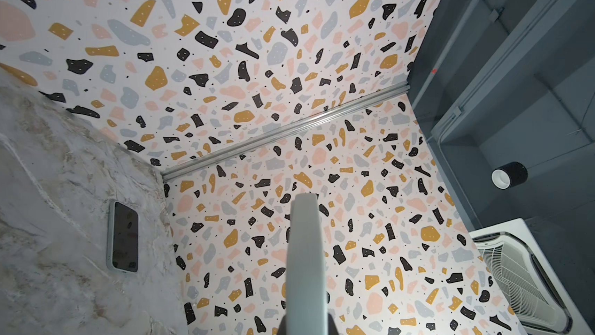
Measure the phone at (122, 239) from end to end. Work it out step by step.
True size ≈ 14.6 cm
Edges: (122, 204), (122, 271)
Size in pixels = 271 - 204 = 67 px
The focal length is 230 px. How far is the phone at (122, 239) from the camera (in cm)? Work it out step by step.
Distance from the camera = focal length * true size / size in pixels = 230 * 14.6 / 67 = 50.1 cm
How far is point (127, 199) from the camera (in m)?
0.584
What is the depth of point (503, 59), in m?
1.996
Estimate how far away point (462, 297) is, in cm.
75.1
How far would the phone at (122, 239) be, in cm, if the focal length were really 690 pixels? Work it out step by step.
Distance from the camera = focal length * true size / size in pixels = 690 * 14.6 / 67 = 150.4 cm
